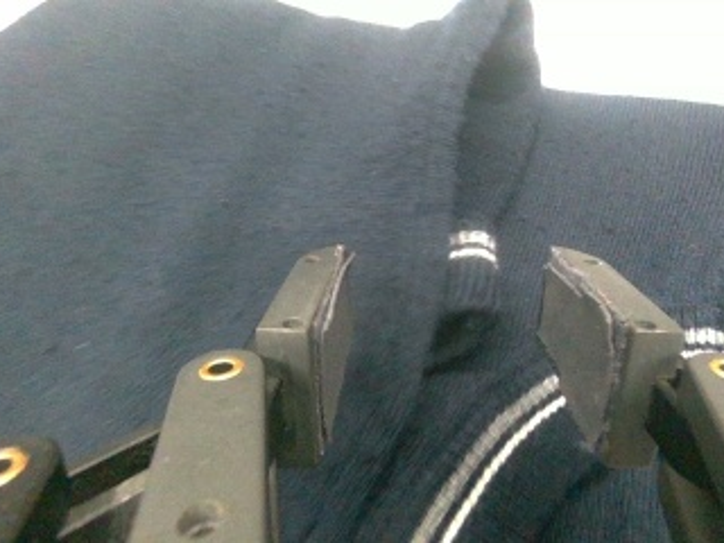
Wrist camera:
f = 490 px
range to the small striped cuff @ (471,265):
16 cm.
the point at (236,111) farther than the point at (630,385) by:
15 cm.
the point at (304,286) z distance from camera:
10 cm.
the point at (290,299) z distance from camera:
9 cm.
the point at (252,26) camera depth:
25 cm.
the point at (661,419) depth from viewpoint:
7 cm.
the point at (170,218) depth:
20 cm.
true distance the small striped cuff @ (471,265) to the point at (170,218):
12 cm.
